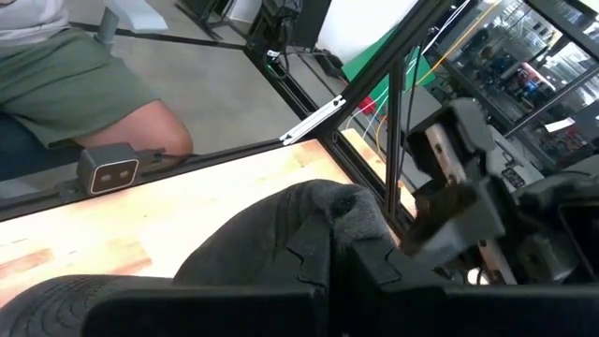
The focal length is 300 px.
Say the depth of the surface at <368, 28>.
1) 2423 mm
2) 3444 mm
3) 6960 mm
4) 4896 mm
2
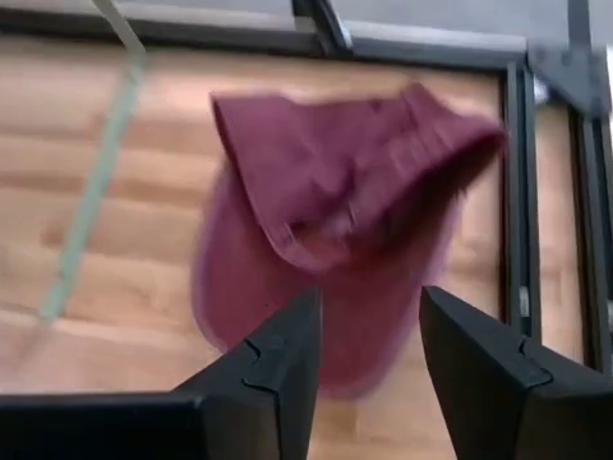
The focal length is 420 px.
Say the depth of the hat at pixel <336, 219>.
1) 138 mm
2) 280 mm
2
